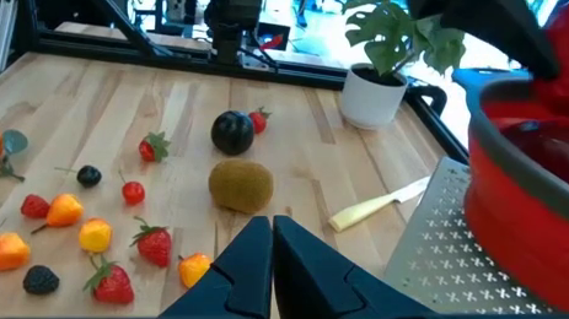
So how far away from us is the surface at (11, 231) in this picture?
A) 39 inches
B) 66 inches
C) 14 inches
D) 23 inches
C)

So how far away from us is the surface at (355, 162) in this picture?
A) 7 inches
B) 43 inches
C) 12 inches
D) 23 inches
D)

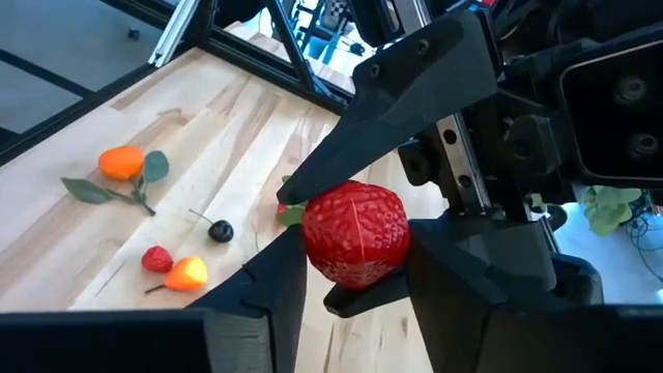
So how far away from us is the surface at (324, 97) in this picture?
A) 25 inches
B) 12 inches
C) 52 inches
D) 6 inches
A)

So how far away from us is the surface at (653, 239) in this picture?
A) 108 inches
B) 61 inches
A)

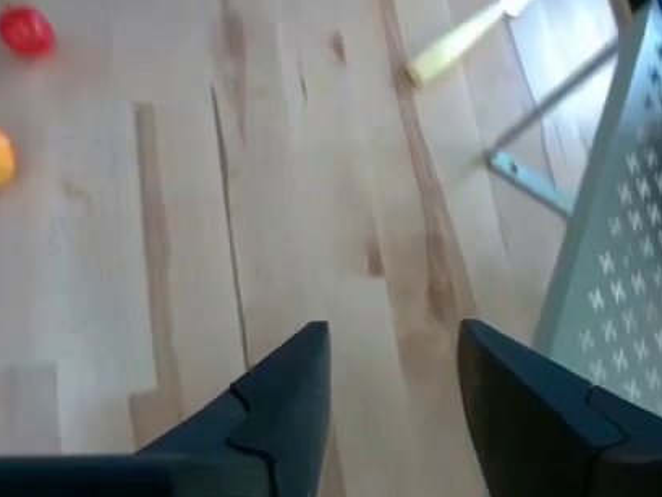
So how far away from us is the surface at (326, 208) in this picture?
A) 12 inches
B) 8 inches
A)

So how far away from us is the surface at (468, 152) in this picture?
A) 92 inches
B) 14 inches
C) 26 inches
D) 49 inches
B)

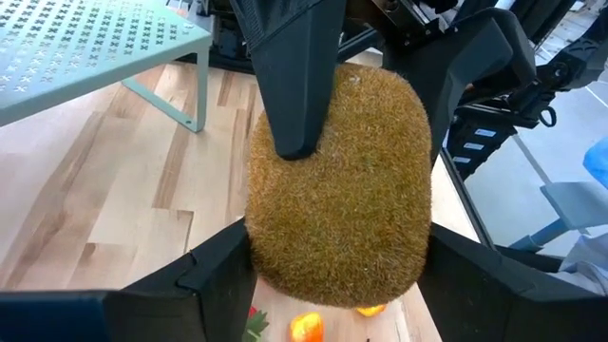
So how far away from us is the surface at (276, 313) in this picture?
A) 11 inches
B) 24 inches
A)

So how far away from us is the surface at (415, 325) in this picture?
A) 12 inches
B) 3 inches
C) 6 inches
A)

